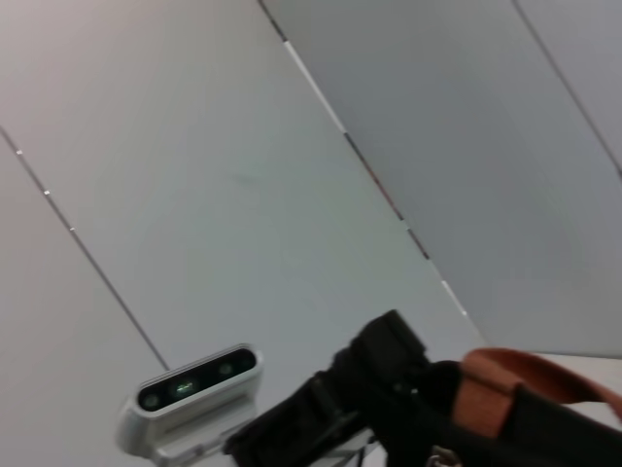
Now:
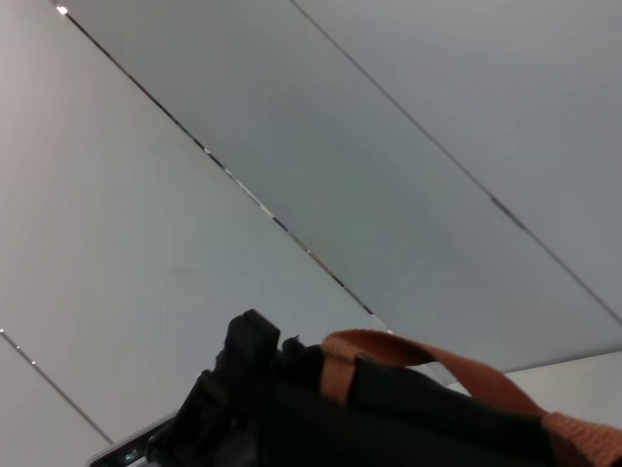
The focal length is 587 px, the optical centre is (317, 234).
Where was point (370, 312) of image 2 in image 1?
[430, 259]
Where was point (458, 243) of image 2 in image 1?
[556, 210]
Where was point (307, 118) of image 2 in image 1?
[417, 35]
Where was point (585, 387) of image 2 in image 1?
out of view
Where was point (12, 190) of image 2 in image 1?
[84, 57]
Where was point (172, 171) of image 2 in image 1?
[251, 69]
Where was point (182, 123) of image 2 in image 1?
[271, 16]
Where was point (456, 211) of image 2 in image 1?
[566, 174]
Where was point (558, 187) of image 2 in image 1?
out of view
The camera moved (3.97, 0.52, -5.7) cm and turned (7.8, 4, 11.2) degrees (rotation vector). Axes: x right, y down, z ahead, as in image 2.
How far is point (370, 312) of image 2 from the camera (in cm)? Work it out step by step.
Match in image 1: (430, 259)
Lens distortion: small
With the camera's turn undone = (430, 259) rotated by (-7.8, -4, -11.2) degrees = (400, 320)
Parallax in x = 400 - 370 = 30 px
Pixels from centre = 400 - 317 = 83 px
Depth = (focal length * move right - pixels from centre * move ahead) / parallax = (587 * 3.97 - 83 * (-5.7)) / 30 = (2330.39 - (-473.1)) / 30 = 2803.49 / 30 = 93.4 cm
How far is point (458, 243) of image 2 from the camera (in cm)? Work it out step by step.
Match in image 1: (556, 210)
Lens distortion: small
With the camera's turn undone = (556, 210) rotated by (-7.8, -4, -11.2) degrees = (508, 248)
Parallax in x = 508 - 458 = 50 px
Pixels from centre = 508 - 317 = 191 px
Depth = (focal length * move right - pixels from centre * move ahead) / parallax = (587 * 3.97 - 191 * (-5.7)) / 50 = (2330.39 - (-1088.7)) / 50 = 3419.09 / 50 = 68.4 cm
